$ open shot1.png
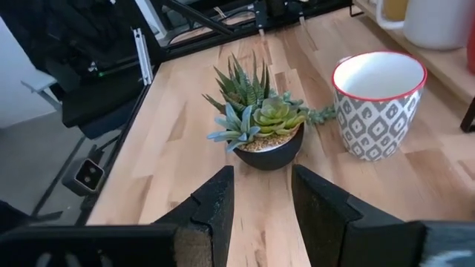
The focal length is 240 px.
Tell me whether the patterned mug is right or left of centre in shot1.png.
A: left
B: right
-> B: right
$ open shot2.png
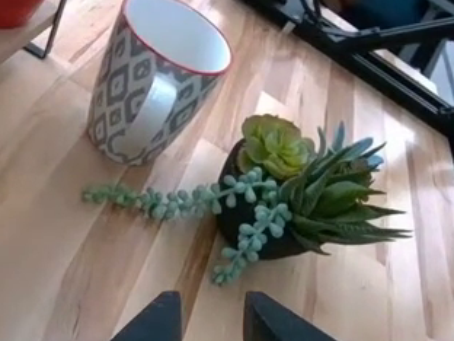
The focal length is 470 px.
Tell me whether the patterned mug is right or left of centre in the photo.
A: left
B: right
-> A: left
